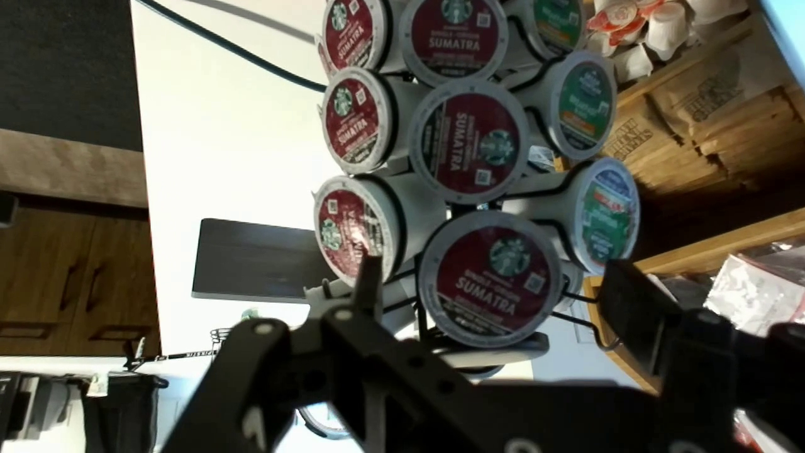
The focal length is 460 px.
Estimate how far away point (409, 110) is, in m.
0.21
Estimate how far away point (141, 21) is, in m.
0.43
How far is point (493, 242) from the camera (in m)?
0.16
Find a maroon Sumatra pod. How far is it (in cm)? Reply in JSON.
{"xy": [487, 286], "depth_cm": 16.0}
